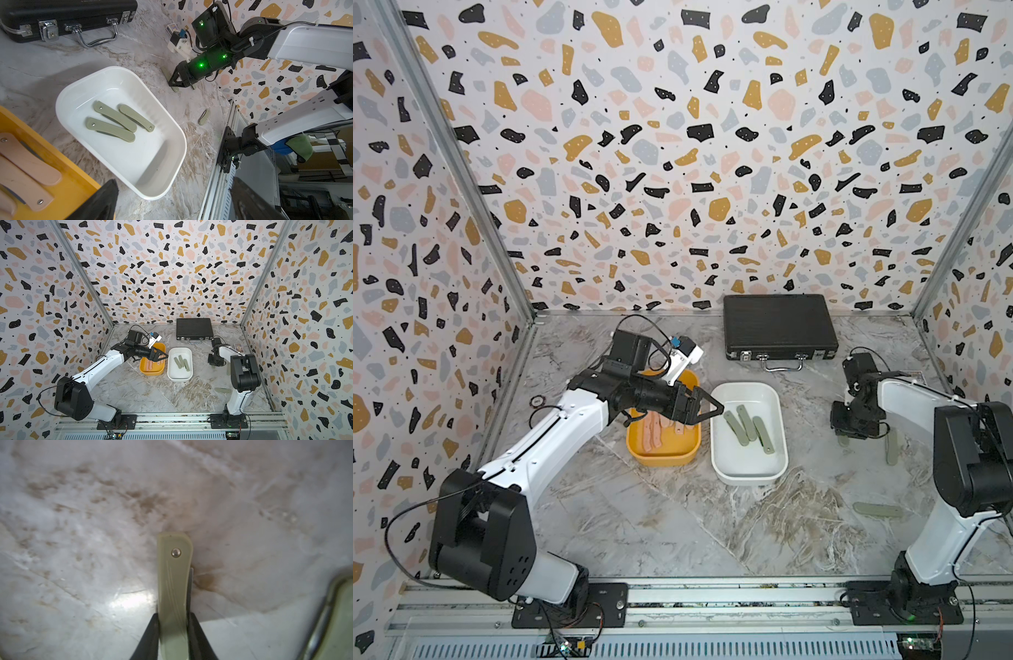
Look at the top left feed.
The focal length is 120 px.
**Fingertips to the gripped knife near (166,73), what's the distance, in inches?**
15.3 inches

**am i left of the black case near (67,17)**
no

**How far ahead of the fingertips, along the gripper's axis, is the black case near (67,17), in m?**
0.225 metres

